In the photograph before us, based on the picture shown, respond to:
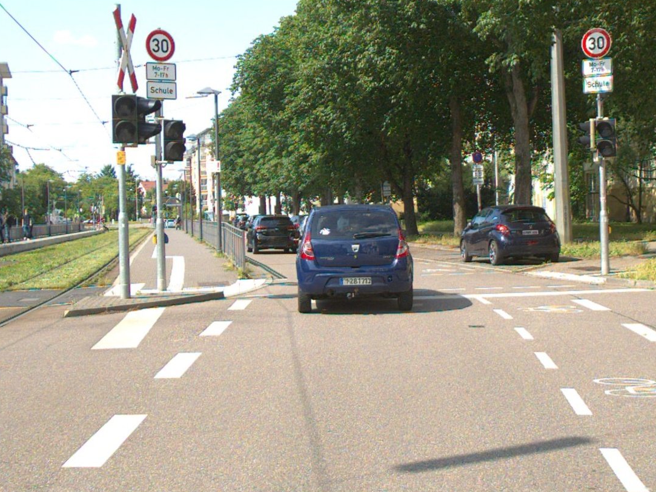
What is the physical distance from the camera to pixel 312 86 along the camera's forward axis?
38827 millimetres

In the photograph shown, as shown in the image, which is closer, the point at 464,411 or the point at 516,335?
the point at 464,411

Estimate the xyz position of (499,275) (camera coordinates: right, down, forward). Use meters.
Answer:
(3.60, 0.60, 20.52)

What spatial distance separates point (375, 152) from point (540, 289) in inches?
1243

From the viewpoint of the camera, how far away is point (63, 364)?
1005 cm

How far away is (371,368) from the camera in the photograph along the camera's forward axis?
937cm

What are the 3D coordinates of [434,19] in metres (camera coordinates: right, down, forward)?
(3.47, -7.01, 31.45)

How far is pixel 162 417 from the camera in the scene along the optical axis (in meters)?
7.44

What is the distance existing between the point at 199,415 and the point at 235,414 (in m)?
0.28

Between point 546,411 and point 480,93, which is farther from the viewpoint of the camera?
point 480,93

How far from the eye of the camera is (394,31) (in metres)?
30.5

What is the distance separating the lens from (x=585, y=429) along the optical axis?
6897 mm

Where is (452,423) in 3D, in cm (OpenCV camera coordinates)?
(90, 122, 713)

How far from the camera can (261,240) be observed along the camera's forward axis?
36.4 m

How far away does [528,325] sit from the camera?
12413 millimetres

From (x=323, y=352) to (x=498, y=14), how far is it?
16243 millimetres

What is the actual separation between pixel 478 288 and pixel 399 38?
589 inches

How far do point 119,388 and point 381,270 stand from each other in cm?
576

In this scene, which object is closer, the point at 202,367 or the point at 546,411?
the point at 546,411

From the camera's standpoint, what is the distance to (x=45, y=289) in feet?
68.5

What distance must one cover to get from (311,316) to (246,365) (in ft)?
13.7

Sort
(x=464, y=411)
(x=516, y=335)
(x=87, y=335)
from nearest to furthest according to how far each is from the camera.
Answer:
(x=464, y=411) → (x=516, y=335) → (x=87, y=335)

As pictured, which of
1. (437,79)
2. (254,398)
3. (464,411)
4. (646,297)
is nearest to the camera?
(464,411)
